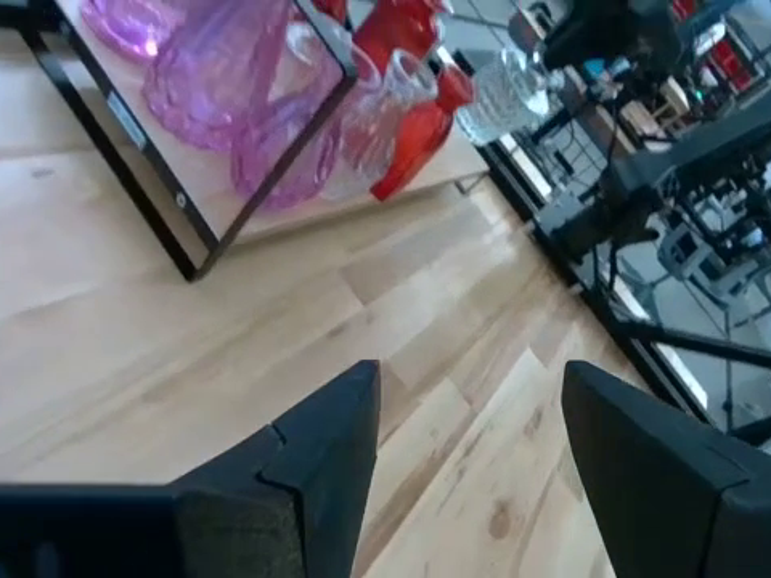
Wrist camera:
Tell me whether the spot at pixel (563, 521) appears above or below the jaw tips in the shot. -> below
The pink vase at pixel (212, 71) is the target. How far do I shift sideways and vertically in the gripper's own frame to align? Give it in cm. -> left 13.8 centimetres and up 7.4 centimetres
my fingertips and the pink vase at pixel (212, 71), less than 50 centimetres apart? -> yes
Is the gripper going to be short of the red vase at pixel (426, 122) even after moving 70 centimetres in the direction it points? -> no
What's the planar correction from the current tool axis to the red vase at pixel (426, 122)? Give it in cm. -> left 1.6 centimetres and up 4.3 centimetres
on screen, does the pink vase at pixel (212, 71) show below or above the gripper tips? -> above
